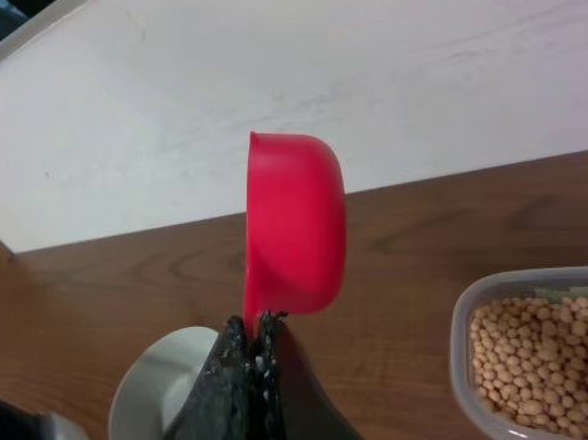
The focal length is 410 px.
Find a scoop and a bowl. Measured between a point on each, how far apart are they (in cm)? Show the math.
Scoop: at (295, 189), depth ≈ 10.1 cm
Bowl: at (159, 381), depth ≈ 38.1 cm
Difference across the image ≈ 18.9 cm
Depth difference = 38.1 - 10.1 = 28.0 cm
Straight-line distance = √(difference across the image² + depth difference²) = √(18.9² + 28.0²) = 33.8 cm
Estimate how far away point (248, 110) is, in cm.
52.8
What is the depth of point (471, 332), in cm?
27.4
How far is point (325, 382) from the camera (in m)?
0.368
